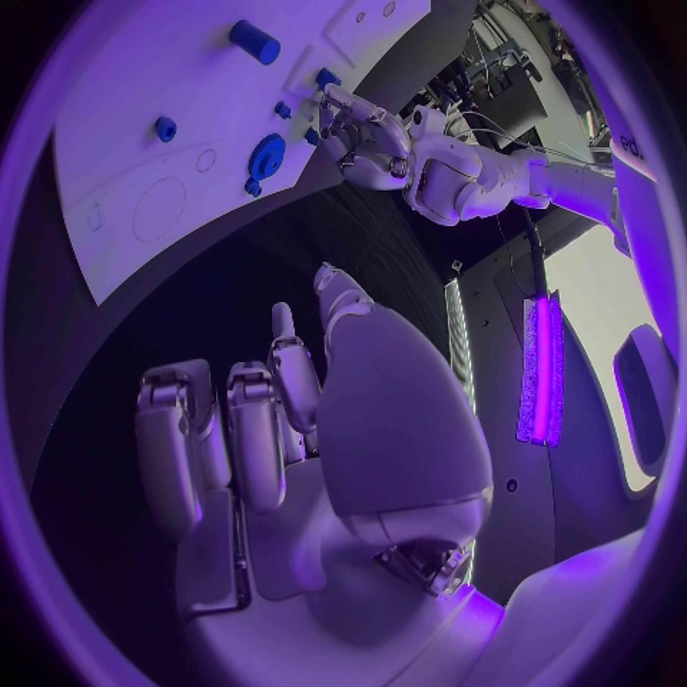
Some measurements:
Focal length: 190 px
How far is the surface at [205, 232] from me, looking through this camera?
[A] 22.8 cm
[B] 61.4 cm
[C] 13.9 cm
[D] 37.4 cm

[A] 22.8 cm

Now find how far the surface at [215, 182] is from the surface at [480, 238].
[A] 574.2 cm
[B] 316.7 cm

[B] 316.7 cm

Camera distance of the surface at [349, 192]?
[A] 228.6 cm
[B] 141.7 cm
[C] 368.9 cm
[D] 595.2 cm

[B] 141.7 cm

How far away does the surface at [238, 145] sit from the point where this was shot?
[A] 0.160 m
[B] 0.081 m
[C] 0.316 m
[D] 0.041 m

[A] 0.160 m

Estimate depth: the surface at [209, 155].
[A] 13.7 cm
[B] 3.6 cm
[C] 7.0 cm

[A] 13.7 cm

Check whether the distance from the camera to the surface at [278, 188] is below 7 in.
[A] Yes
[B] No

[B] No

